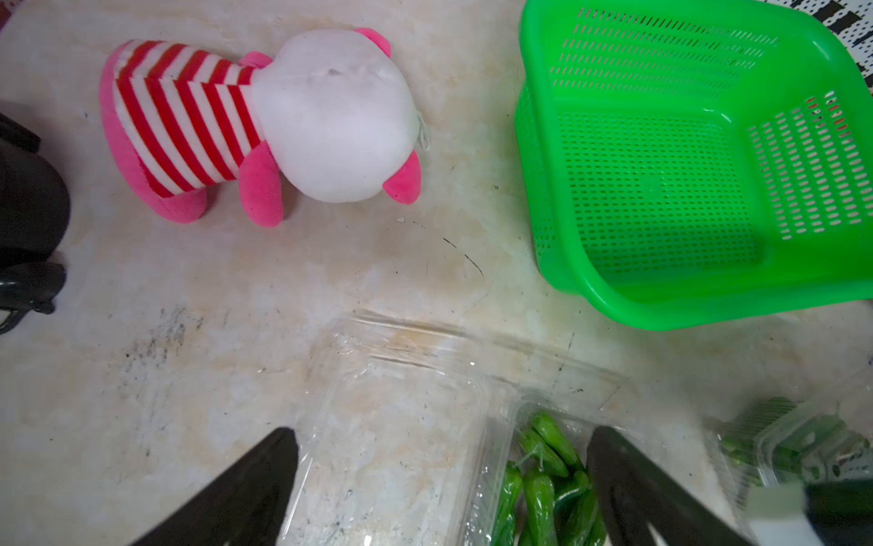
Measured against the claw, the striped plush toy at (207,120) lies left.
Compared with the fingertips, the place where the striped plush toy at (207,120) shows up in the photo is higher.
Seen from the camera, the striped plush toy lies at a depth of 0.184 metres.
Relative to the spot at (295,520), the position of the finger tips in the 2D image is higher.
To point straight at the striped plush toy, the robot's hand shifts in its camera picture up.
